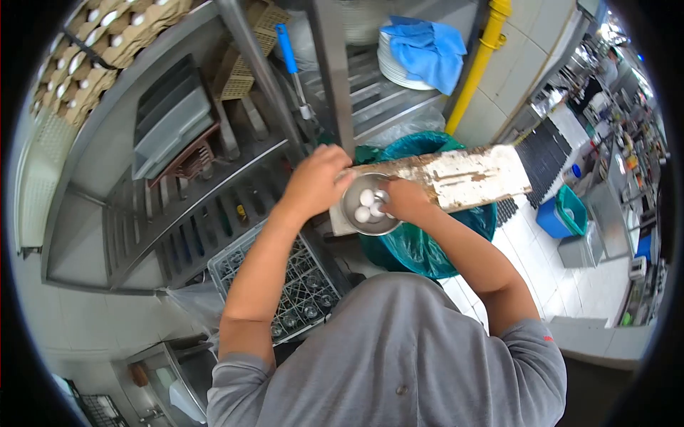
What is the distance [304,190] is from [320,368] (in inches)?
10.61

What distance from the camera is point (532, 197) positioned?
4.718 ft

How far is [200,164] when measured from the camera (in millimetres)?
600

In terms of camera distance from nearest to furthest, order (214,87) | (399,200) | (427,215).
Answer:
(427,215) < (399,200) < (214,87)

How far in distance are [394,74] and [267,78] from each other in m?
0.40

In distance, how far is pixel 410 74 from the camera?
0.53 m

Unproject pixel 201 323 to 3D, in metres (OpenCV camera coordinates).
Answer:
(-0.864, 0.711, 1.016)

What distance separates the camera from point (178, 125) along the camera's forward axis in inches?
14.96

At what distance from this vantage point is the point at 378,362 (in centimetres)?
20.5

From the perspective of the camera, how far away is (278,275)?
14.21 inches

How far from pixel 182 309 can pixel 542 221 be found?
2821 millimetres

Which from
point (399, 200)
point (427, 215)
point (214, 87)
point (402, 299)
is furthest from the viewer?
point (214, 87)

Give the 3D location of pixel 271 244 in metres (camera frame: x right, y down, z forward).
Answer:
(-0.115, 0.059, 0.348)

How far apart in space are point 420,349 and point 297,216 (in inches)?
10.83

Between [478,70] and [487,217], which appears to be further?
[487,217]

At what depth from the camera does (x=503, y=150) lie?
0.62 meters

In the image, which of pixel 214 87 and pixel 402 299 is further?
pixel 214 87

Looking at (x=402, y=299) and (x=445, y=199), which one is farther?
(x=445, y=199)

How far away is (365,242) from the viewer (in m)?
0.76

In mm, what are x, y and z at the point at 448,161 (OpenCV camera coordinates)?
(354, -156, 646)

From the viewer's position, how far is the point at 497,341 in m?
0.19

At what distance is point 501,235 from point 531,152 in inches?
40.23

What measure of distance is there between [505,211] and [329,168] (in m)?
1.76
